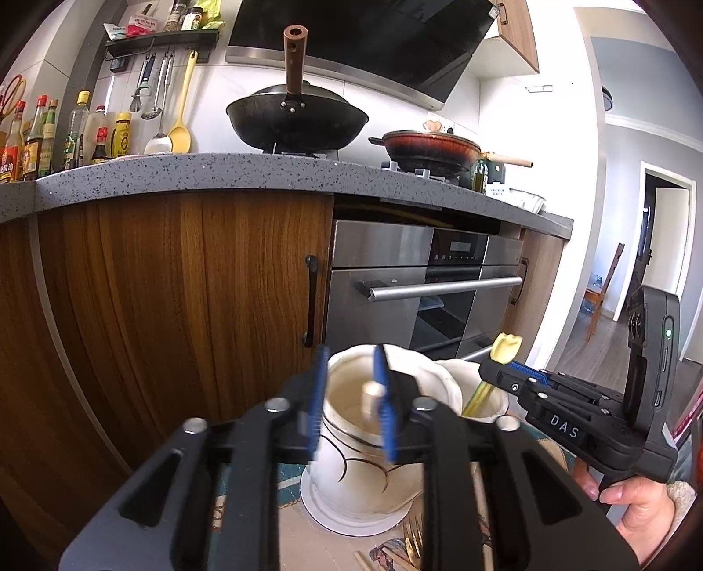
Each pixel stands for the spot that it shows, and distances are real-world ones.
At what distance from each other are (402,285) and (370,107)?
79.4cm

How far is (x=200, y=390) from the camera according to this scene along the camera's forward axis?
0.380 m

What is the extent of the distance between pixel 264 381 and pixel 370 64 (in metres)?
1.037

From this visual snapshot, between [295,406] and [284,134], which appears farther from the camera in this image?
[284,134]

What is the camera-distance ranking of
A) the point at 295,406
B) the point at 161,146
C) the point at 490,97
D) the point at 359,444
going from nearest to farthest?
1. the point at 295,406
2. the point at 359,444
3. the point at 161,146
4. the point at 490,97

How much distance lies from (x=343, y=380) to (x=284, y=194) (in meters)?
0.269

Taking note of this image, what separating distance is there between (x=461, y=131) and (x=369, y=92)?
540 mm

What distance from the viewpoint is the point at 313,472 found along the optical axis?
5.48 inches

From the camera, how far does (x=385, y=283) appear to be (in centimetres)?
47.1

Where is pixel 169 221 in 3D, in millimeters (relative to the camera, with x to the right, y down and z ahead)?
(-225, -85, 280)

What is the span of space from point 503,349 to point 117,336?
1.575 ft

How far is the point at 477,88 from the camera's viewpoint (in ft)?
3.438

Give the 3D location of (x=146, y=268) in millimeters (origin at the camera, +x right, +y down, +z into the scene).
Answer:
(-266, -26, 284)

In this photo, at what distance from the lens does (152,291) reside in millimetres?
298

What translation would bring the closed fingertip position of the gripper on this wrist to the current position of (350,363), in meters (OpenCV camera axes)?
(0.002, 0.013, 0.035)

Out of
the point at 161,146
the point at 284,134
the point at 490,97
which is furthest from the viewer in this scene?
the point at 490,97

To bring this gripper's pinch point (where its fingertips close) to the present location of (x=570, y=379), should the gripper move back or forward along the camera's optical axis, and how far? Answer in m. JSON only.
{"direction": "forward", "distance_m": 0.026}

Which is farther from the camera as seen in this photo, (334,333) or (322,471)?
(334,333)

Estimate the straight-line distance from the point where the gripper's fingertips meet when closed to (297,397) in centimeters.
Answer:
5.7

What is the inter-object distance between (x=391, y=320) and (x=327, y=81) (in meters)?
0.866

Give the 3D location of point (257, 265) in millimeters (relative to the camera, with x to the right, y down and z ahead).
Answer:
(-125, -31, 358)

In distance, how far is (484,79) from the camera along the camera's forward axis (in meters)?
0.994

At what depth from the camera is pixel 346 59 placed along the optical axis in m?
0.695

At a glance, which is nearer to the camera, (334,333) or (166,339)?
(166,339)

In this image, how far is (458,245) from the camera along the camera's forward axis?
532 millimetres

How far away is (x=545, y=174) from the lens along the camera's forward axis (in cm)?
86.6

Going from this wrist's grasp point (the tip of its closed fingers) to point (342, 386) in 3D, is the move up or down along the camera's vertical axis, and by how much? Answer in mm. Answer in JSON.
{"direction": "down", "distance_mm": 26}
